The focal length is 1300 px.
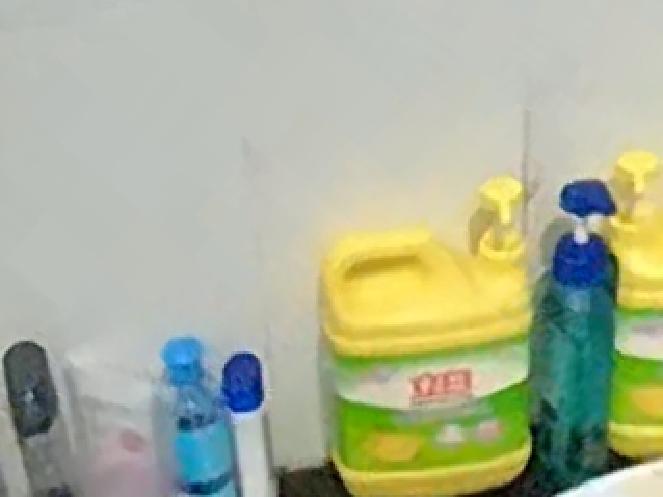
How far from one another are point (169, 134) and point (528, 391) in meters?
0.32

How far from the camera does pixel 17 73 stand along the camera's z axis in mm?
881

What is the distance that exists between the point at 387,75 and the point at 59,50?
0.752 ft

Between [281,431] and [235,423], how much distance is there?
0.281 ft

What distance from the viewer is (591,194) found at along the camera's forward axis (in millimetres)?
887

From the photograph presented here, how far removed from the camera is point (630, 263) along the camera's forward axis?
0.90 metres

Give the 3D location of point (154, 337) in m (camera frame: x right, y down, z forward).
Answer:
(-0.134, 0.068, 0.984)

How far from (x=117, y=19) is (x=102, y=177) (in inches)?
5.25

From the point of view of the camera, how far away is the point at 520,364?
93.8 cm

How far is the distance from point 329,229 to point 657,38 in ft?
0.88

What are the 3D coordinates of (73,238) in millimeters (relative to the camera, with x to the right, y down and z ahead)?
(-193, -8, 968)

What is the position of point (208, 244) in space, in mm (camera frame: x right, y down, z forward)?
(-92, -3, 979)

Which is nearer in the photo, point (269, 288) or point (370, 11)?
point (370, 11)

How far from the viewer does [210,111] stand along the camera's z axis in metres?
0.94

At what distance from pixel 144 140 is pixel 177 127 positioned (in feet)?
0.09

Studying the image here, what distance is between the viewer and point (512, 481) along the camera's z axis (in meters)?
0.99

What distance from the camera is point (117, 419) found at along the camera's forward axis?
0.93 meters

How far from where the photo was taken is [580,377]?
0.95 m

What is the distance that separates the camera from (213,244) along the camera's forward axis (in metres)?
0.98
